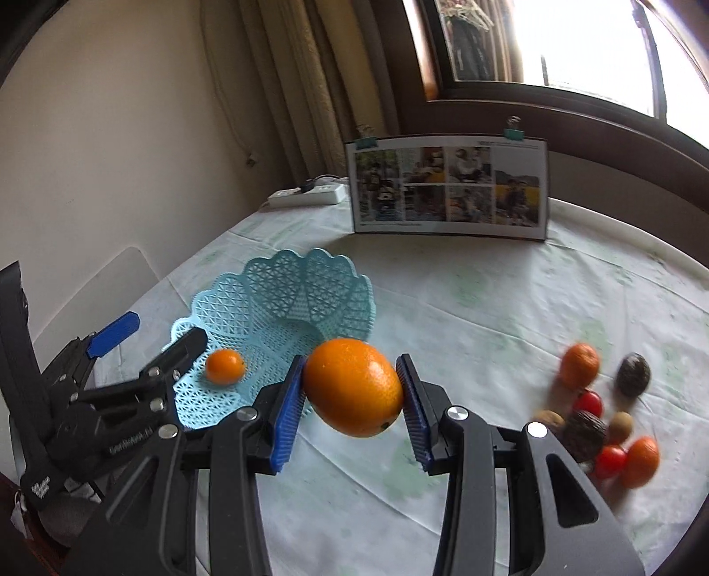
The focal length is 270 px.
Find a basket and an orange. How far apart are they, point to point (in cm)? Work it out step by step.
Basket: at (289, 302), depth ≈ 30.3 cm
Orange: at (353, 388), depth ≈ 9.1 cm
Gap in the image plane ≈ 7.5 cm
Depth gap = 30.3 − 9.1 = 21.2 cm
Total distance = √(gap in the image plane² + depth gap²) = √(7.5² + 21.2²) = 22.5 cm
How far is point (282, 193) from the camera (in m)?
0.591
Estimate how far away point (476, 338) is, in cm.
22.7
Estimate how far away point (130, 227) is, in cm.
58.8
